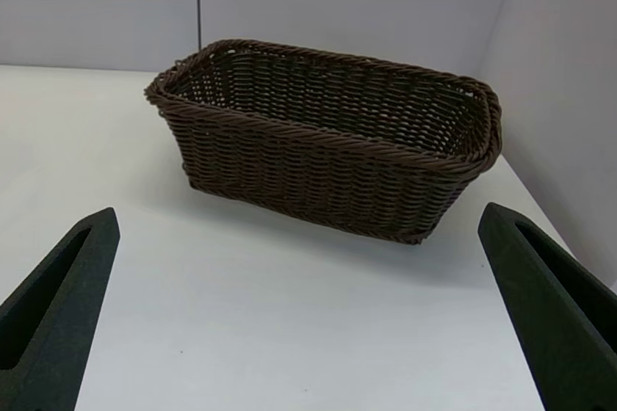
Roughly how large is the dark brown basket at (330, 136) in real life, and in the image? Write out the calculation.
Actual size ≈ 26.3 cm
Edges: (151, 104), (488, 170)
Apparent size = √((488 − 151)² + (170 − 104)²) = 343 px
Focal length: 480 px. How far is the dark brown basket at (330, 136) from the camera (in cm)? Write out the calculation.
Distance = focal length × actual size ÷ apparent size = 480 × 26.3 ÷ 343 = 36.8 cm
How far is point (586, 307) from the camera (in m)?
0.090
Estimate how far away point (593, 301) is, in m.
0.089
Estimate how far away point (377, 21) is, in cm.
63.9
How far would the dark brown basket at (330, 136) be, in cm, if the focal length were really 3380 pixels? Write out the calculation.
Distance = focal length × actual size ÷ apparent size = 3380 × 26.3 ÷ 343 = 259.2 cm
